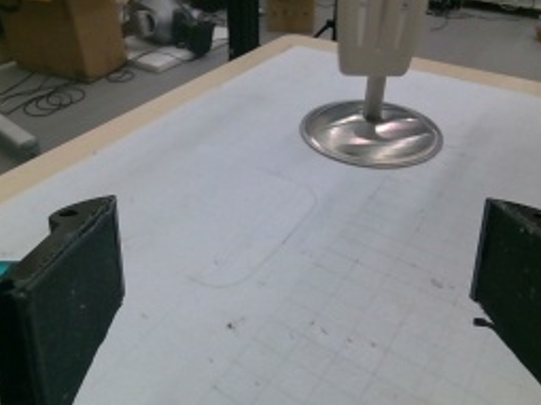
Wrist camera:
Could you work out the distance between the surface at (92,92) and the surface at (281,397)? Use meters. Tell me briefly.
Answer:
Best guess: 2.156 m.
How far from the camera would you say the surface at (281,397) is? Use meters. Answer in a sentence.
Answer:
It's 0.254 m away.
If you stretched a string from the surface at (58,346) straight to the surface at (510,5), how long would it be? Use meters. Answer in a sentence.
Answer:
It's about 3.771 m.
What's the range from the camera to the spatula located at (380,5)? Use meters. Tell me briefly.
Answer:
Depth: 0.416 m.
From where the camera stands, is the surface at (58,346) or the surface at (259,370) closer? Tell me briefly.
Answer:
Closer: the surface at (58,346)
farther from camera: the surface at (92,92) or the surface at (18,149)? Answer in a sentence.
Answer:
The surface at (92,92) is further away.
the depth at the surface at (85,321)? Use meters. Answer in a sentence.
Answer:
Its depth is about 0.080 m.
